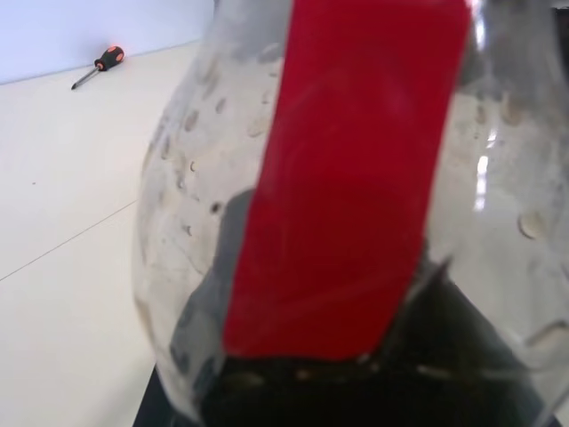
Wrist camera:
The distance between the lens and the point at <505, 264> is 14 cm.
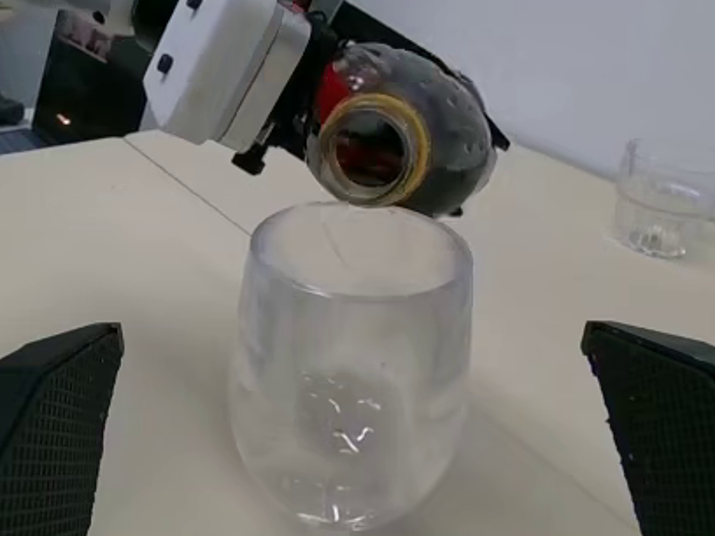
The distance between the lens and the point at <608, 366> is 10 cm.
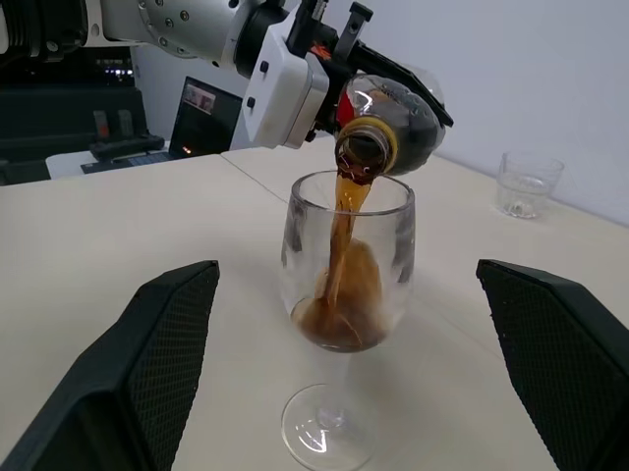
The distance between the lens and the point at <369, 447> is 27 cm.
